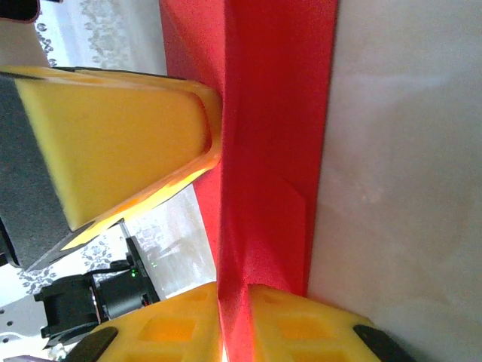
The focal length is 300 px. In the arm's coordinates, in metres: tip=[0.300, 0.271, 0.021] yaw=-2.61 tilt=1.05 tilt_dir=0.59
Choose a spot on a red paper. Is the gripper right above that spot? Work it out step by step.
Red paper: at (261, 52)
Where the gripper would land: (243, 296)
Gap right in the image ≈ -0.006 m (measured in the arm's xy plane; from this camera angle, the point appears right of the landing spot)
Gap up in the image ≈ 0.069 m
Image right, in the arm's axes = (cos(yaw), sin(yaw)) = (cos(-2.61), sin(-2.61)) = (-0.862, -0.507)
Image up, in the arm's axes = (-sin(yaw), cos(yaw)) = (0.507, -0.862)
Move = gap right · image right + gap up · image up = -0.006 · (-0.862, -0.507) + 0.069 · (0.507, -0.862) = (0.040, -0.056) m
New position = tip + move = (0.300, 0.271) + (0.040, -0.056) = (0.340, 0.215) m
Length of the move = √(0.040² + (-0.056)²) = 0.069 m
Lined up (within 0.02 m)? 0.069 ≥ 0.02, so no
